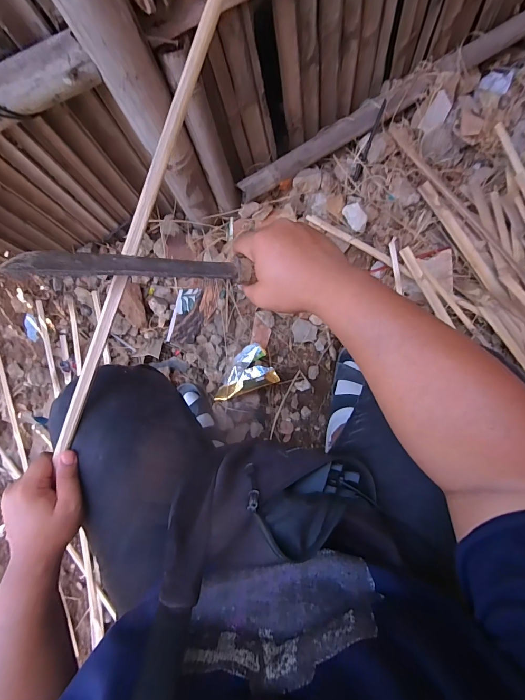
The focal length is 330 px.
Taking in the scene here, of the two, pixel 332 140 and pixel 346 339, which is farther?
pixel 332 140

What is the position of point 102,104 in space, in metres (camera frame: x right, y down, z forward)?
(-0.251, -0.381, 0.542)

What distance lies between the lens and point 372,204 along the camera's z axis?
2.463 ft

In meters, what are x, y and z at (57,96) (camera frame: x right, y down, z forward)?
(-0.272, -0.332, 0.456)

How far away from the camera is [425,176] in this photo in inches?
29.39

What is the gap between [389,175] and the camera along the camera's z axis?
749 mm

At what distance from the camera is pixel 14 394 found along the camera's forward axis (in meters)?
0.74

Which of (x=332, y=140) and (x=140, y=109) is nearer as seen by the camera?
(x=140, y=109)

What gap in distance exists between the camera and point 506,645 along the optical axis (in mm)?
189

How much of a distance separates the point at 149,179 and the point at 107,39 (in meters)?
0.23

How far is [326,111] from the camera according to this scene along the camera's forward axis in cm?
72.4

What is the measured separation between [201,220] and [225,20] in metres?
0.31

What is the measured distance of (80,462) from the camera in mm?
364

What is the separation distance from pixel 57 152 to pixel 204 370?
18.69 inches

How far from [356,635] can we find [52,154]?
758 mm

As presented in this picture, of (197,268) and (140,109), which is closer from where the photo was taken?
(197,268)

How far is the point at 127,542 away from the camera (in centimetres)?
36.3

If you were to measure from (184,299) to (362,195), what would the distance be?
0.44 meters

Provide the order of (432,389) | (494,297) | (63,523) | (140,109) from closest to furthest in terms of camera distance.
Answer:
1. (432,389)
2. (63,523)
3. (140,109)
4. (494,297)

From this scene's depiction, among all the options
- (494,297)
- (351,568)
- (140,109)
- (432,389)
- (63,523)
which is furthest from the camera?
(494,297)

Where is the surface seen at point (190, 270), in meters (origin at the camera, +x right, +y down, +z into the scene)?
(-0.074, -0.079, 0.343)

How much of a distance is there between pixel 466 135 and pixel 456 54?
14.9 cm

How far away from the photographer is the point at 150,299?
0.75 meters
